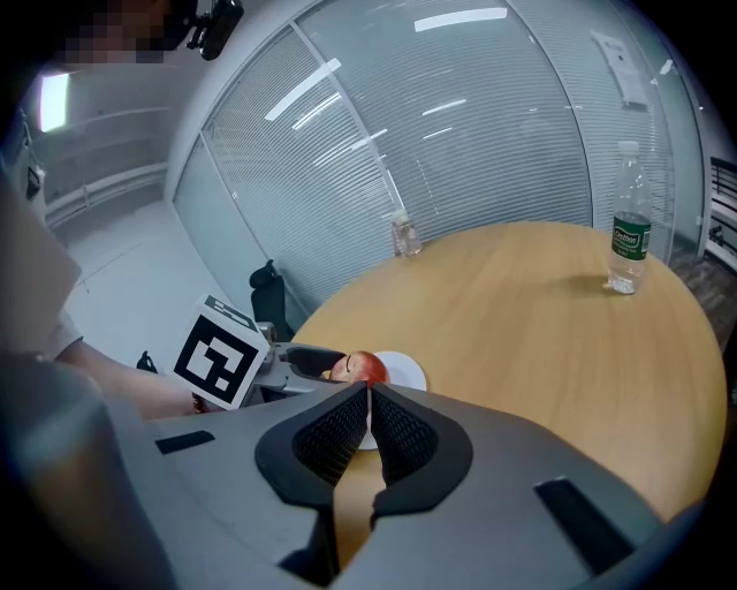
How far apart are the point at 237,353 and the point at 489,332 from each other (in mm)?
305

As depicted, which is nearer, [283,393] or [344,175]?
[283,393]

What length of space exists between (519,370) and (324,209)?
1052 millimetres

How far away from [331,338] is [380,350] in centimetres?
16.4

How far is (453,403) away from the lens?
0.07 m

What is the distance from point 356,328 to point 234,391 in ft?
1.03

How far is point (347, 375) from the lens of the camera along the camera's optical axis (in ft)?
0.63

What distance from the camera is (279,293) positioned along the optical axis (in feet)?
3.52

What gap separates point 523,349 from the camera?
0.18m

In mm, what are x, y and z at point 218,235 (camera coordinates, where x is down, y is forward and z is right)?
(-563, 1251, -1390)

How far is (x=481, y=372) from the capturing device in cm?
18.7

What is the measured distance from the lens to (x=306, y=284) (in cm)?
125.2

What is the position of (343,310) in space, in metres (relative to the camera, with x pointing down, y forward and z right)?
(0.042, 0.530, -0.080)

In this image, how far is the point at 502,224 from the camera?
53.9 cm

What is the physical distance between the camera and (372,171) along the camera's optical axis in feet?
2.46

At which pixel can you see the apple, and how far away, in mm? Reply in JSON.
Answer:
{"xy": [364, 367], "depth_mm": 194}

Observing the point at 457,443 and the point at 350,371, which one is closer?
the point at 457,443

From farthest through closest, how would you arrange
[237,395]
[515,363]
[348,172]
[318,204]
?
[318,204], [348,172], [515,363], [237,395]
